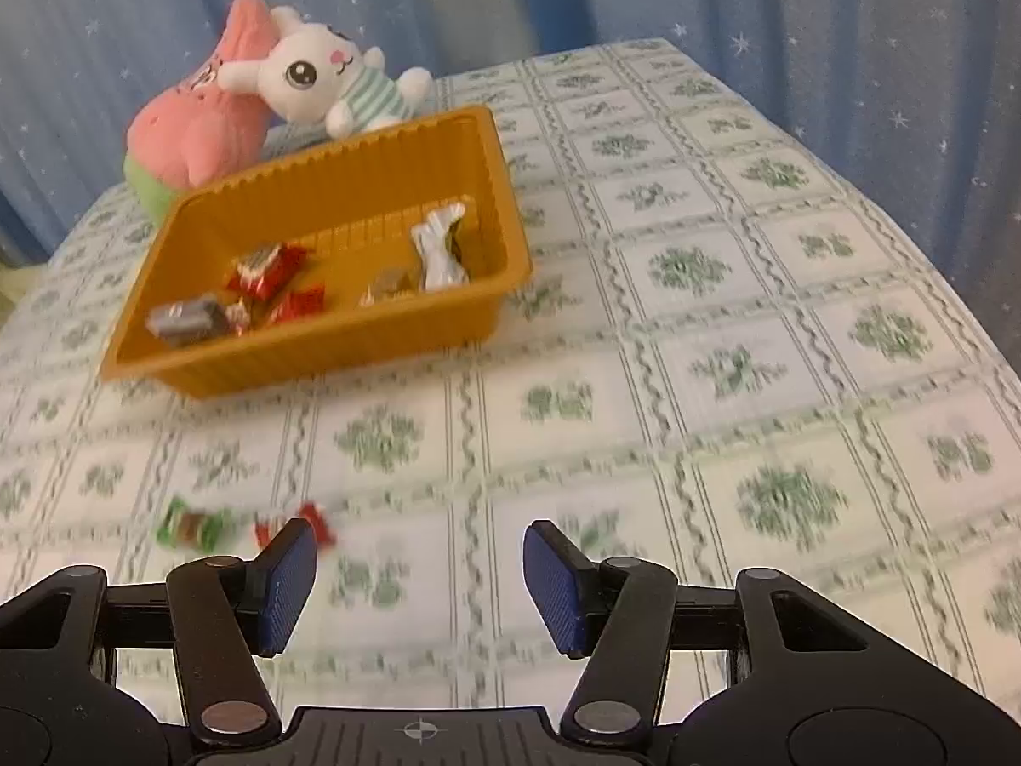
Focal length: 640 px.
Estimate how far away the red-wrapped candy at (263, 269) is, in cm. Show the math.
Actual size ≈ 5.3 cm
Edge pixels: (239, 294), (289, 244)
Size in the image = √((289 - 239)² + (294 - 244)²) = 71 px
Depth = focal length · actual size / size in the image = 640 · 5.3 / 71 = 47.8 cm
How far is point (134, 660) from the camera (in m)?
0.290
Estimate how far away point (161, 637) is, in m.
0.084
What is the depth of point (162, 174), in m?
0.546
